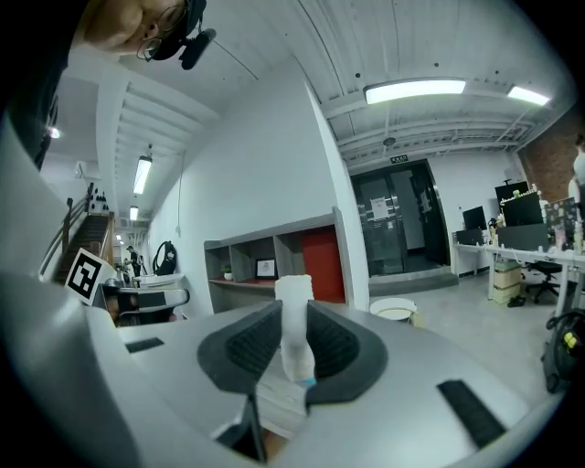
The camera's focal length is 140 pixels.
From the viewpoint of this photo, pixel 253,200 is 81.4 cm away.
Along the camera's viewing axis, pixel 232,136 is 98.8 cm out.
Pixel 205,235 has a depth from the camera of 111.4 cm.
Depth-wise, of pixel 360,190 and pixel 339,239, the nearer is pixel 339,239.
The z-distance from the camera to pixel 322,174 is 62.0 cm.
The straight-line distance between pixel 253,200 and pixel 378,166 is 308.6 cm.
